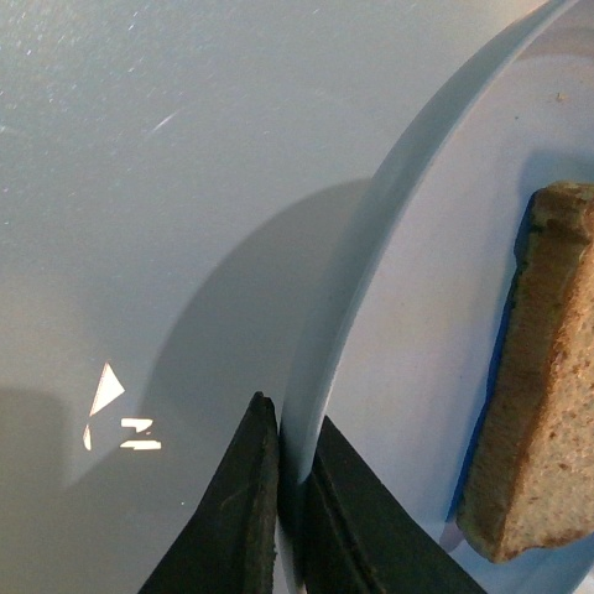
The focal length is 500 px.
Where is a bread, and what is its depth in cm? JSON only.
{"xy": [548, 482], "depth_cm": 14.4}
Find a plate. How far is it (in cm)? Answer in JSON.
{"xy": [548, 120], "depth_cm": 12.7}
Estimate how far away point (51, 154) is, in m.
0.14
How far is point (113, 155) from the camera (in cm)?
14.4
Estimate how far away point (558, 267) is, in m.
0.13
